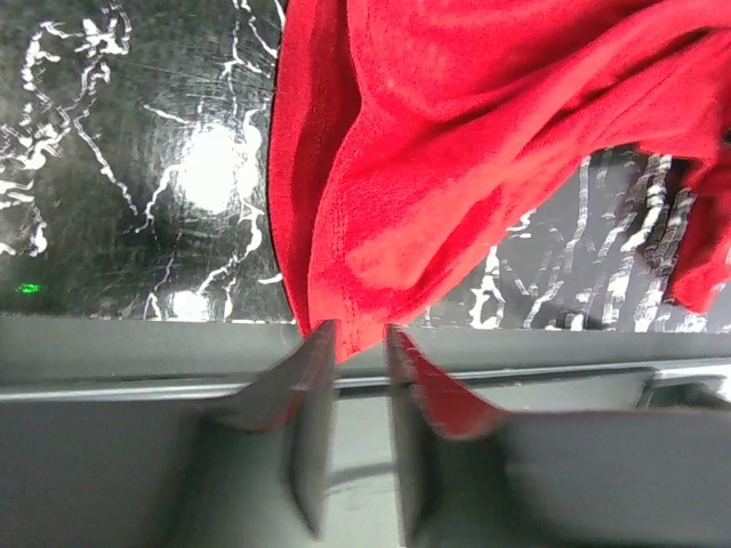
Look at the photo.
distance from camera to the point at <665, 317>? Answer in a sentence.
The point at <665, 317> sits 42.3 cm from the camera.
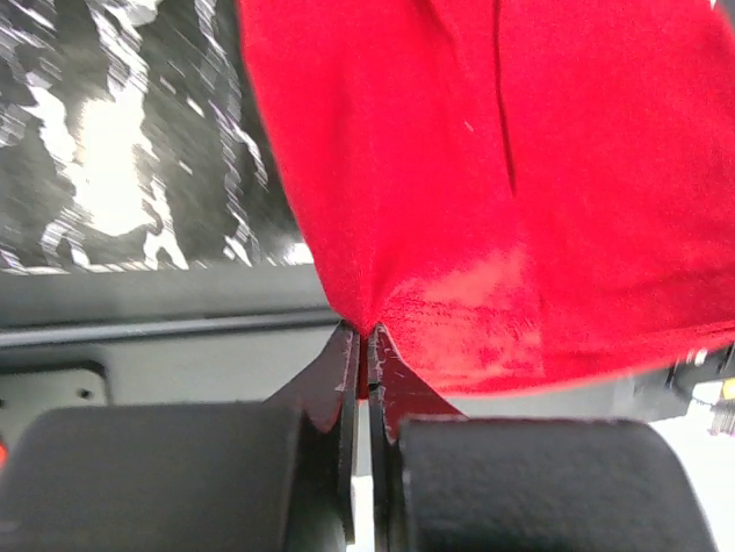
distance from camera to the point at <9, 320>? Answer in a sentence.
The point at <9, 320> sits 23.2 cm from the camera.
